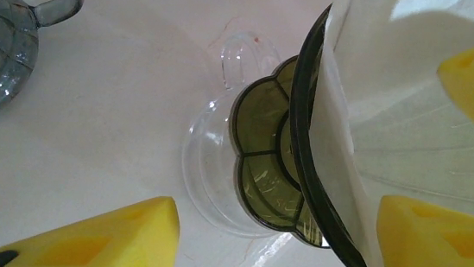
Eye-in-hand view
Which ways, and how much each, should the gripper shift so its fingertips land on the handle at pixel (60, 9)? Roughly is fine.
Answer:
13 cm left, 3 cm up, 13 cm forward
What move do the gripper fingers need, in their own frame, to reach the white paper coffee filter at pixel (410, 78)? Roughly is fine.
Answer:
5 cm right, 1 cm up, 6 cm forward
Along the direction of approach, how far does the dark green dripper at pixel (268, 165) lie ahead of the tips? Roughly is fine.
Answer:
6 cm
